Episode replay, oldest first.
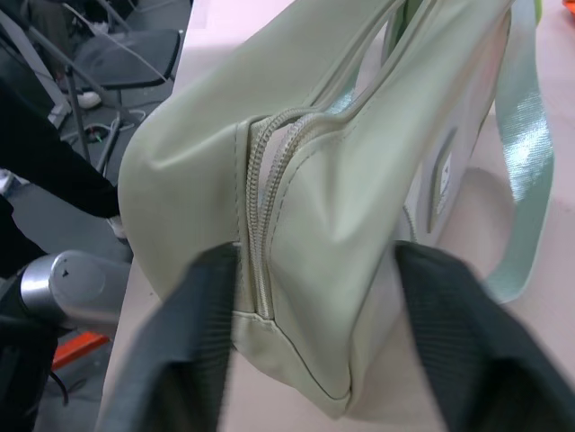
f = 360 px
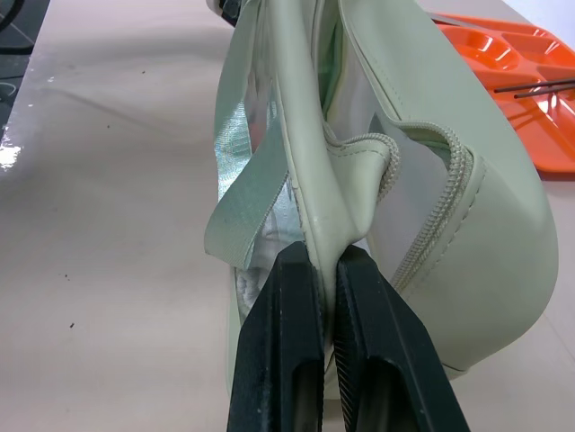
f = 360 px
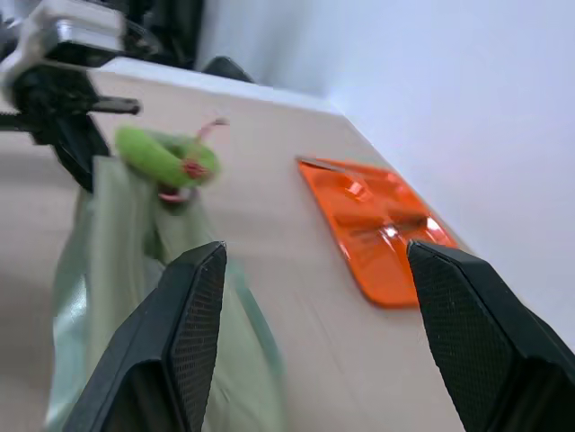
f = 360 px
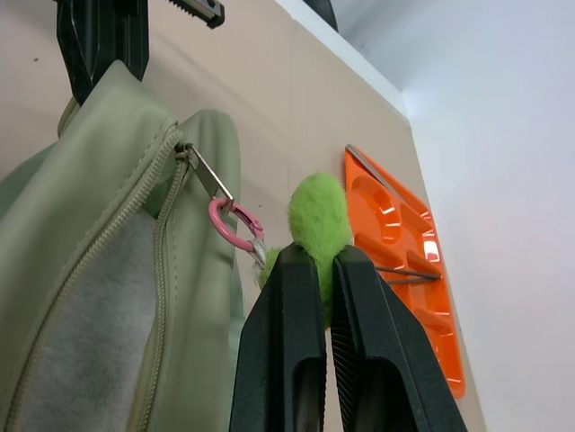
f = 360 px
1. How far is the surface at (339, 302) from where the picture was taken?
7.6 cm.
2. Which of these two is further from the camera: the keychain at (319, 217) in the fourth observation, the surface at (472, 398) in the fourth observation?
The surface at (472, 398) in the fourth observation is deeper.
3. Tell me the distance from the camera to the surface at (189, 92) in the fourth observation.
Depth: 39.0 cm.
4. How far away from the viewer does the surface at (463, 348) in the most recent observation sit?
Close to 56.6 cm.
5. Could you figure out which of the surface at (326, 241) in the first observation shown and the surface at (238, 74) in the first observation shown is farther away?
The surface at (238, 74) in the first observation shown is deeper.
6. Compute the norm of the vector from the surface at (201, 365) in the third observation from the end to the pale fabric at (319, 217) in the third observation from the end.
Close to 15.6 cm.
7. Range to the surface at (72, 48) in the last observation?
The camera is 13.0 cm from the surface at (72, 48) in the last observation.
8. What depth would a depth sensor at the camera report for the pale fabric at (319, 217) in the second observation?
I'd estimate 8.2 cm.
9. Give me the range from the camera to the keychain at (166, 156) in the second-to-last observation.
Close to 25.1 cm.
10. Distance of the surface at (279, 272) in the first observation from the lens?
10.0 cm or so.
